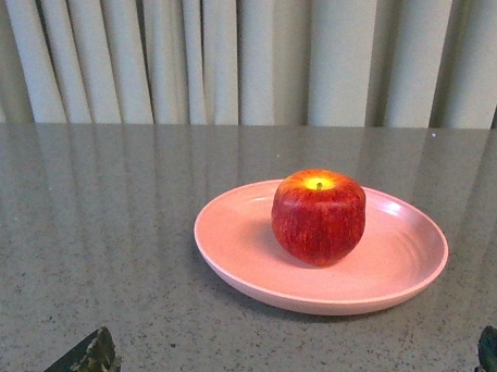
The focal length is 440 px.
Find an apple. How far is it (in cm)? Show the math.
Location: (318, 218)
Endpoints: (273, 201), (363, 231)
Size in the image = √((363 − 273)² + (231 − 201)²) = 95 px
Real size ≈ 7.0 cm
Depth = focal length × real size / size in the image = 440 × 7.0 / 95 = 32.4 cm
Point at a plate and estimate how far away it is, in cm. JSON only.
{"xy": [397, 260], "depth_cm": 34.3}
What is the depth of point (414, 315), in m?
0.291
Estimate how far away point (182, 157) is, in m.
0.571
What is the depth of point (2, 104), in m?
0.709
